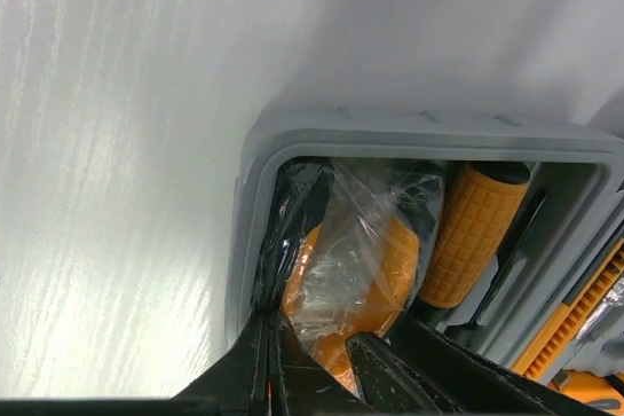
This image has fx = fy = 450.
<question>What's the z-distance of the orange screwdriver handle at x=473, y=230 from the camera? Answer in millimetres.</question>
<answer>It's roughly 134 millimetres from the lens.</answer>
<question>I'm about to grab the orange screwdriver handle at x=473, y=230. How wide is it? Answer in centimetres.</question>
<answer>About 2.0 centimetres, judging by the image.</answer>
